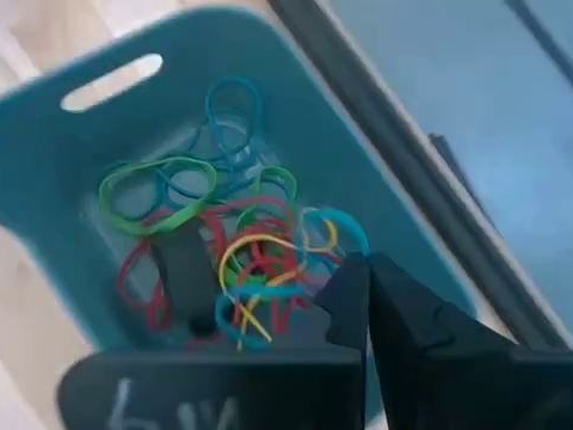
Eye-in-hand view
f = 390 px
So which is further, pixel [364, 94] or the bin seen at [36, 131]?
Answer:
pixel [364, 94]
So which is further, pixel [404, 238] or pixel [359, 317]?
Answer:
pixel [404, 238]
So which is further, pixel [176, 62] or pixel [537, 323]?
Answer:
pixel [537, 323]
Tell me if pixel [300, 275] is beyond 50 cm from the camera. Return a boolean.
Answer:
false
